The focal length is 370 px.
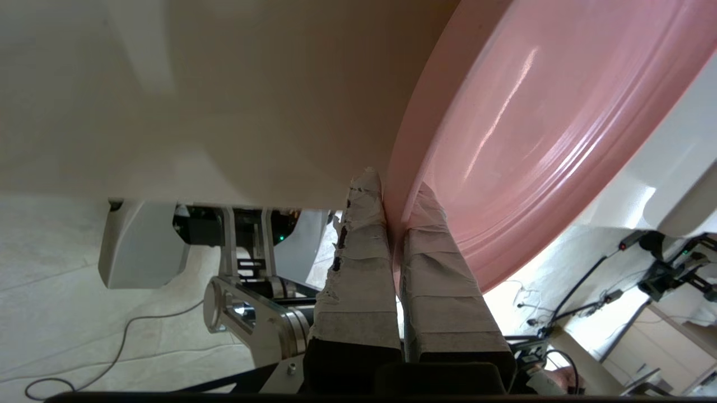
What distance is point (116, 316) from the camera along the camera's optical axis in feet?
4.17

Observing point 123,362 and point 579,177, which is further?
point 123,362

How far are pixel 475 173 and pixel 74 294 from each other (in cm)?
143.8

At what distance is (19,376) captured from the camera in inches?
48.77

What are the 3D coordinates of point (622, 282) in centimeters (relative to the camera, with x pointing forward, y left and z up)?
(312.9, -228.4, -66.7)

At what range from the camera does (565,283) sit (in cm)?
268.4

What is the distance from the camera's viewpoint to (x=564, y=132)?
20.4 centimetres

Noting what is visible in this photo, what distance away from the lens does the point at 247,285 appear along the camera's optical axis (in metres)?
0.80

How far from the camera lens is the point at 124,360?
1.38 metres

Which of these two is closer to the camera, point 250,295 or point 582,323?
point 250,295

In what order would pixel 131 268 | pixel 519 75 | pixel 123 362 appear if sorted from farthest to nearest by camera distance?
pixel 123 362 → pixel 131 268 → pixel 519 75

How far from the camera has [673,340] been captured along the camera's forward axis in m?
3.37

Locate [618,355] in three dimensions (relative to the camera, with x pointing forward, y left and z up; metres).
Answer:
(3.730, -2.684, -1.552)

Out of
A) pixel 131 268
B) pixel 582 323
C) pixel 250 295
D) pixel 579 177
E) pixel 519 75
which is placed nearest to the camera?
pixel 519 75

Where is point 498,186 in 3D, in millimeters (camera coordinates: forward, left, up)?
(206, -79, 12)

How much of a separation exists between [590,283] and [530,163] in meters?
3.25

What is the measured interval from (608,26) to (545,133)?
5.6cm

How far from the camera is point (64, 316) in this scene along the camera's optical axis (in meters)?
1.20

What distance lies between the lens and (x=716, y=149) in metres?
0.37

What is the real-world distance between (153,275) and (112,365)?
0.70 m

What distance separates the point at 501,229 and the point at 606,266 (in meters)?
3.20

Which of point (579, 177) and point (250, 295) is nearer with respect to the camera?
point (579, 177)
